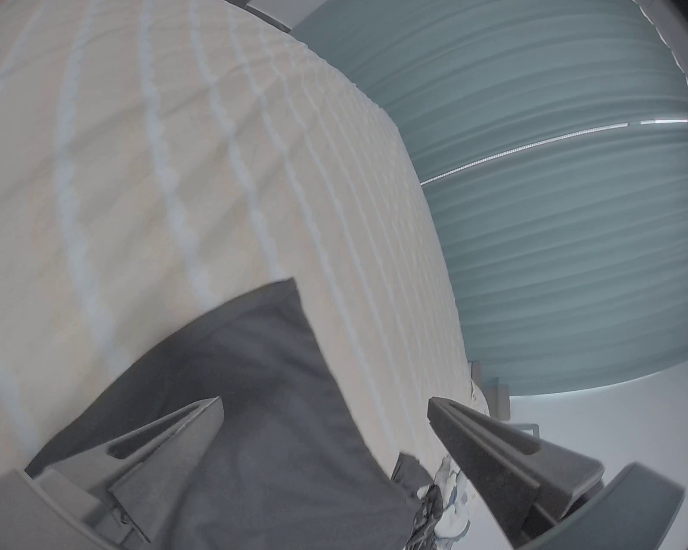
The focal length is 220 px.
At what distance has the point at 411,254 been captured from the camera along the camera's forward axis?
1.982ft

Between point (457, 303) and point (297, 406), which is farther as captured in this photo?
point (457, 303)

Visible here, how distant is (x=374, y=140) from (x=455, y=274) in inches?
41.77

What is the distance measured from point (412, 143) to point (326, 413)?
1.47 metres

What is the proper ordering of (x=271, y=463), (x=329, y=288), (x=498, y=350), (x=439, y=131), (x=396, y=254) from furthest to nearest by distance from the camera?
(x=498, y=350) → (x=439, y=131) → (x=396, y=254) → (x=329, y=288) → (x=271, y=463)

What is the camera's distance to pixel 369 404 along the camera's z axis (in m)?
0.29

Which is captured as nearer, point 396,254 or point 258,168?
point 258,168

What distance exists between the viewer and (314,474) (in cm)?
17.8

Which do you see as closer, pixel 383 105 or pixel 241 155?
pixel 241 155

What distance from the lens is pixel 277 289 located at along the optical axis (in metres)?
0.20

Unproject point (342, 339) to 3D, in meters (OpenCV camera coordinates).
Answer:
(-0.002, 0.081, 0.273)

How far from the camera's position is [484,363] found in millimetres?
1484

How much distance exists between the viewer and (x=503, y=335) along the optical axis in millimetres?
1344

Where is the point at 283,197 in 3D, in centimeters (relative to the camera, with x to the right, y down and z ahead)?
(-6.8, -8.9, 24.3)

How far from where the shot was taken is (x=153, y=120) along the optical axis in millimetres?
131

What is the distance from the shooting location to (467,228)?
125.9 cm

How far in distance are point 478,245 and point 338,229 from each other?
1.25 m

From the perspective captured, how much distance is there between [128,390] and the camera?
86mm

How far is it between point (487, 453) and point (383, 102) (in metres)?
1.66

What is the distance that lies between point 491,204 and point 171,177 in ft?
4.76

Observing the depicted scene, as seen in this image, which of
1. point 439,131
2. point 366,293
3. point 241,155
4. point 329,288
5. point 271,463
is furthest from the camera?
point 439,131

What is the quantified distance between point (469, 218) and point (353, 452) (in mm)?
1364

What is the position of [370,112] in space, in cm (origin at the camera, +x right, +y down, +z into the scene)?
(10.4, -57.8, 70.2)
